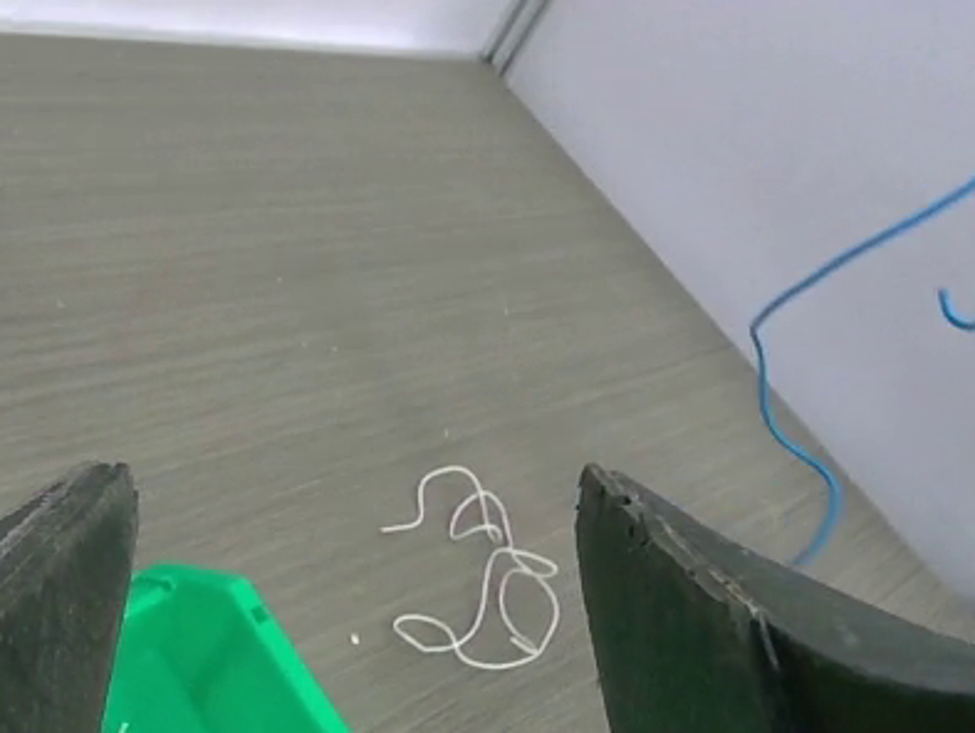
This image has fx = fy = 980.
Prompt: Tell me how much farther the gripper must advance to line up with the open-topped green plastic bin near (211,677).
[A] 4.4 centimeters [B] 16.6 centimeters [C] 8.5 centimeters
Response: [C] 8.5 centimeters

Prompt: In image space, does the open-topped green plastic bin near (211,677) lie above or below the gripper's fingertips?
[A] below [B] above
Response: [A] below

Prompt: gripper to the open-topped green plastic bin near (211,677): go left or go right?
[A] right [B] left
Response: [B] left

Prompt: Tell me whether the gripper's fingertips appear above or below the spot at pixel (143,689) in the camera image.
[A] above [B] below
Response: [A] above

